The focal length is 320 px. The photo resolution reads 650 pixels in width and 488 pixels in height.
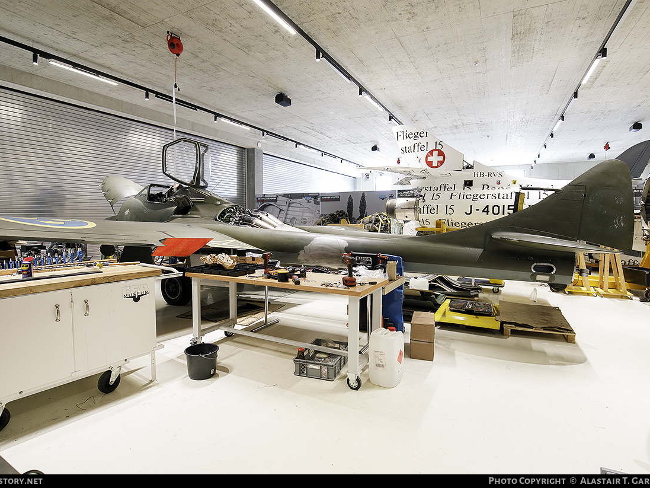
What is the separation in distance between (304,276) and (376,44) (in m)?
4.97

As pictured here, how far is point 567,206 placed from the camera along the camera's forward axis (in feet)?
12.7

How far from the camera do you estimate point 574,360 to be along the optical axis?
3513 mm

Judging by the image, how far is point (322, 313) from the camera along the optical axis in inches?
206

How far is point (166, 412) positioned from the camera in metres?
2.48

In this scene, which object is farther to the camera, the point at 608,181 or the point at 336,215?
the point at 336,215

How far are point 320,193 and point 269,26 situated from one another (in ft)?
22.5

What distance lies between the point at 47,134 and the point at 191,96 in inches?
136

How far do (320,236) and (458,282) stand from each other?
3.31m

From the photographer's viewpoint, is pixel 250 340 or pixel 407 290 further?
pixel 407 290

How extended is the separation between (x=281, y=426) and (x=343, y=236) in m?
3.05

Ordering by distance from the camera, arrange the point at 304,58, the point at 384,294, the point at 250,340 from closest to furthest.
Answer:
the point at 384,294
the point at 250,340
the point at 304,58

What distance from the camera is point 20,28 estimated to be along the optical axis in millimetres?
5497

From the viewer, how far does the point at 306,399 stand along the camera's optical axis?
2.68 meters

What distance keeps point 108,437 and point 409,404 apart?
218 centimetres

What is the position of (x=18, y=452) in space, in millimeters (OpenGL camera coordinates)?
(-1912, -1301, -2016)

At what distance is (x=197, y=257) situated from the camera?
4.76m

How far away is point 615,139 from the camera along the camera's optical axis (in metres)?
12.1

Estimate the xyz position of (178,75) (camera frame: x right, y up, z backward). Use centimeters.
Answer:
(-334, 384, -734)

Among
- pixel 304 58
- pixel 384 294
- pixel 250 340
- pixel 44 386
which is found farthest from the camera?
pixel 304 58

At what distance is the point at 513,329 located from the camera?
4.44m

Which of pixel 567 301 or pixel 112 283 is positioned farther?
pixel 567 301

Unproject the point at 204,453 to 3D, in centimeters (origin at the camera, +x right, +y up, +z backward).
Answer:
(-75, -130, -201)
